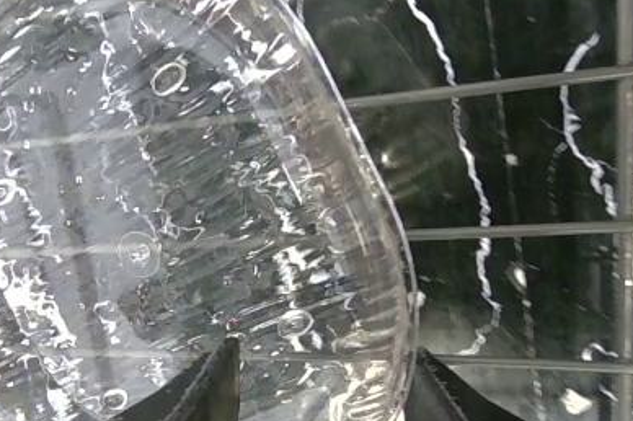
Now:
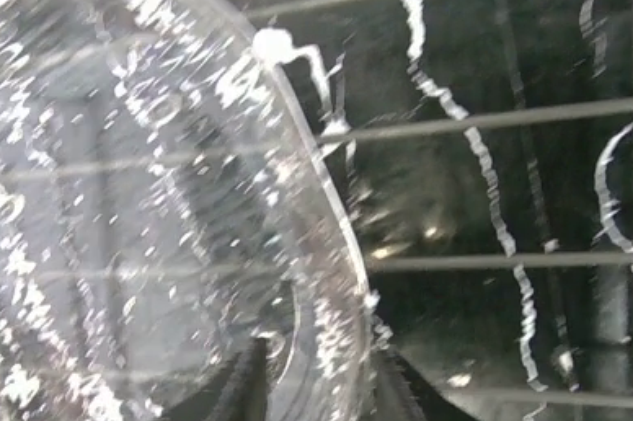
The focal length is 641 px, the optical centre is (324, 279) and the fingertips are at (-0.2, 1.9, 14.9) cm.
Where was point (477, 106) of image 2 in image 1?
[444, 13]
